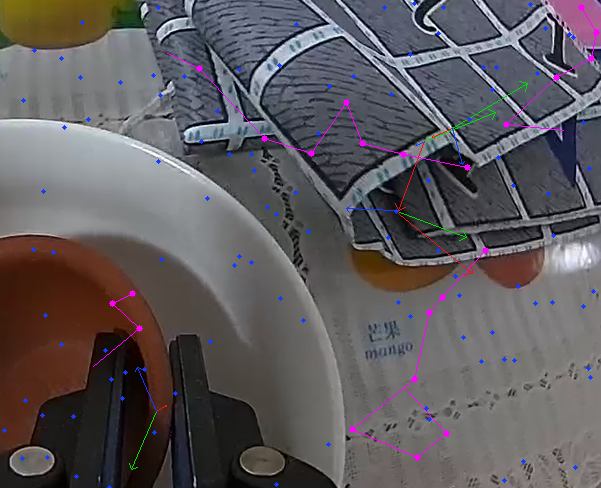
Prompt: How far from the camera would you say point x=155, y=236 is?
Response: Roughly 11.8 centimetres.

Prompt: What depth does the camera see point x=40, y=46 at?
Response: Around 19.3 centimetres.

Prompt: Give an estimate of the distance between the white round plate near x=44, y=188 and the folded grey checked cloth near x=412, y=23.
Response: Approximately 15.3 centimetres.

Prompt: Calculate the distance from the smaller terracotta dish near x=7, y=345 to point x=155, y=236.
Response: About 4.0 centimetres, straight-line.

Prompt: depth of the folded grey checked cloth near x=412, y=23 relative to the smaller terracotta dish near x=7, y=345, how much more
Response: The gap is 9.5 centimetres.

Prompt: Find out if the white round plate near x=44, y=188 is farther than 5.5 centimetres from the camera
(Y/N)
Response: Y

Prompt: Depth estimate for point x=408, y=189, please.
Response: Point x=408, y=189 sits about 17.0 centimetres away.

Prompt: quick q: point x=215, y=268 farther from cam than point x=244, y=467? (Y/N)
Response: Y

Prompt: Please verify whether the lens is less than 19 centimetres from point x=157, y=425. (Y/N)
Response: Y

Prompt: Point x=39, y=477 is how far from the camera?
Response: Maybe 6.8 centimetres.

